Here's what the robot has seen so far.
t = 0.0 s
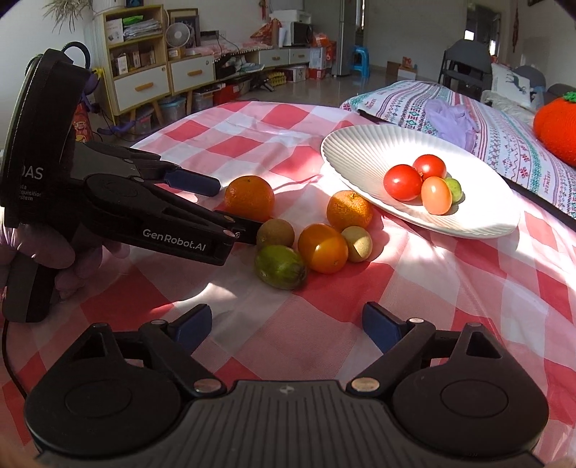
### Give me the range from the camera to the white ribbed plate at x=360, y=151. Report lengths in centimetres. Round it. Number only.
27

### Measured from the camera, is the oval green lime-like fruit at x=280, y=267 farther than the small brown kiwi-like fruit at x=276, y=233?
No.

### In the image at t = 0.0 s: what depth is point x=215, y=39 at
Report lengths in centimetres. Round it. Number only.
157

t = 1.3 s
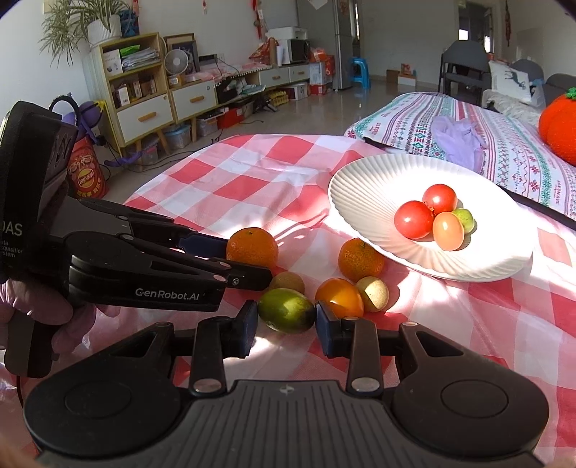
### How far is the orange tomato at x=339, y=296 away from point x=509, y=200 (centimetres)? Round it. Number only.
23

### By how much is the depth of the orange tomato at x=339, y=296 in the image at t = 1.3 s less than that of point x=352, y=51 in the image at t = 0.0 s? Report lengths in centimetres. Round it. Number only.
260

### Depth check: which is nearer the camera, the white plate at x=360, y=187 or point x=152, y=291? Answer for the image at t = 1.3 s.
point x=152, y=291

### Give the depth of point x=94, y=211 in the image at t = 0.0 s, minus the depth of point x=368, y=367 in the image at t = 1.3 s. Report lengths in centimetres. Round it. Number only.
3

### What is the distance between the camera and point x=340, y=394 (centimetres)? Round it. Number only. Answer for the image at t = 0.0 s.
5

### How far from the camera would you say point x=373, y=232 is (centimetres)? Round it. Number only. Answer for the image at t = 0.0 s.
21

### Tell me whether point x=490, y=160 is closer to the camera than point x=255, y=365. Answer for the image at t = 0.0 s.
No.

